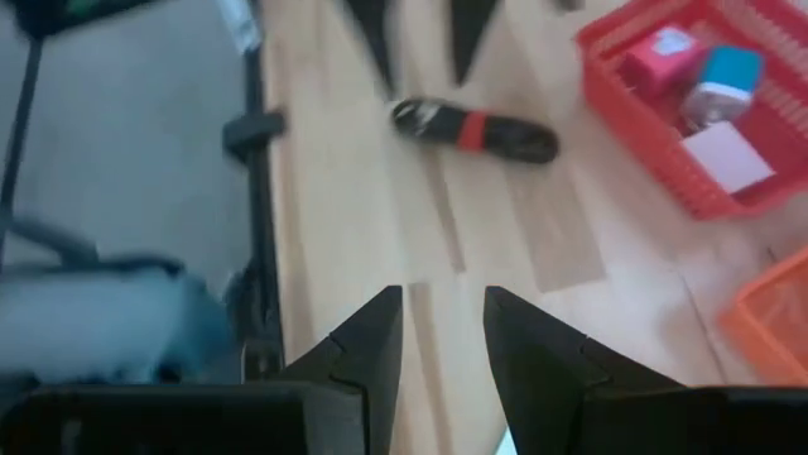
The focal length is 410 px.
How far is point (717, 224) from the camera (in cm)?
26.4
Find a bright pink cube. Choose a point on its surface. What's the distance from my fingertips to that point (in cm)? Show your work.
Where the fingertips would meet: pixel (444, 299), depth ≈ 10.9 cm
Bright pink cube: pixel (663, 58), depth ≈ 27.2 cm
Ahead = object depth − fingertip depth = 27.2 − 10.9 = 16.3 cm
Right of the fingertips ≈ 16.3 cm
Down from the fingertips ≈ -13.4 cm
Distance = √(ahead² + right² + down²) = √(16.3² + 16.3² + (-13.4)²) = 26.7 cm
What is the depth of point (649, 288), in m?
0.259
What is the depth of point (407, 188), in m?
0.314
